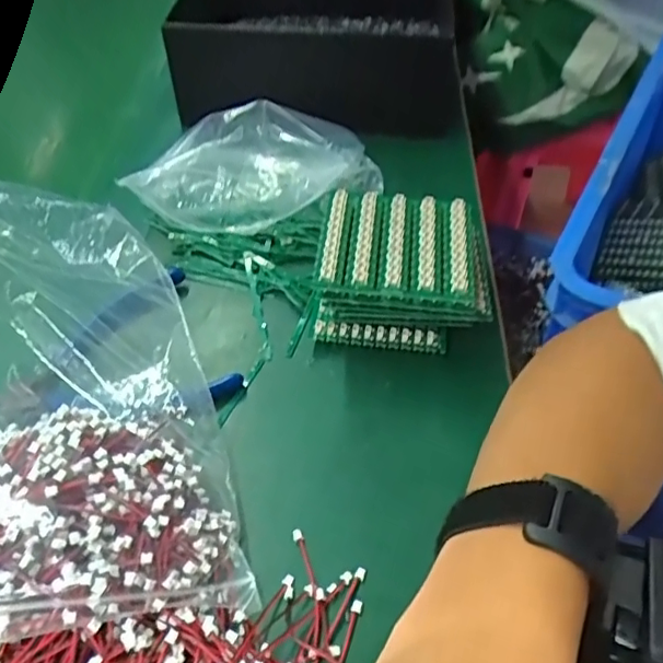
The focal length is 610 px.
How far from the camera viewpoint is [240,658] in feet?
0.822

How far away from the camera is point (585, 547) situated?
0.689 ft

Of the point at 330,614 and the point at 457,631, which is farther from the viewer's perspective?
the point at 330,614

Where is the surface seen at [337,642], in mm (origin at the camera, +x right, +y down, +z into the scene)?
(3, 137, 268)

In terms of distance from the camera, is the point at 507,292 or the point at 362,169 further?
the point at 507,292

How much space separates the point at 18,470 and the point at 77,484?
2.6 centimetres

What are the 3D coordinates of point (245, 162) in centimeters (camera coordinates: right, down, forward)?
(-6.4, -12.6, 45.6)

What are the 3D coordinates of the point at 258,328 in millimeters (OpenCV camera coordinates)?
(-46, -2, 388)

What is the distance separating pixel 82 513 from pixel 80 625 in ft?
0.150

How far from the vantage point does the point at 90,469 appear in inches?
10.80

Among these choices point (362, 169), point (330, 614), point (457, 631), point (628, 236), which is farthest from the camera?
point (628, 236)

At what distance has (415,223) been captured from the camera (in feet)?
1.216

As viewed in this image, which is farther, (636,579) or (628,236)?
(628,236)

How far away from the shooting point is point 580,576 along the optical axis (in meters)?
0.204

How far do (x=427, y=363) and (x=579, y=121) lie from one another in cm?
108.0

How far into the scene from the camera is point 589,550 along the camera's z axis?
0.686 ft

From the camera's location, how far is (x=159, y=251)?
443 millimetres

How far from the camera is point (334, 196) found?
37.9cm

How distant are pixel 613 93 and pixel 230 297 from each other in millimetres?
1121

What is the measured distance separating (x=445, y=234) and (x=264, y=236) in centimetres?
13.6

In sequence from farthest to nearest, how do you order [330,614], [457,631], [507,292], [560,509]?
1. [507,292]
2. [330,614]
3. [560,509]
4. [457,631]

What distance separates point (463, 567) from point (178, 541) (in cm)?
13.1

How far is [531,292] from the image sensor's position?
88.6cm
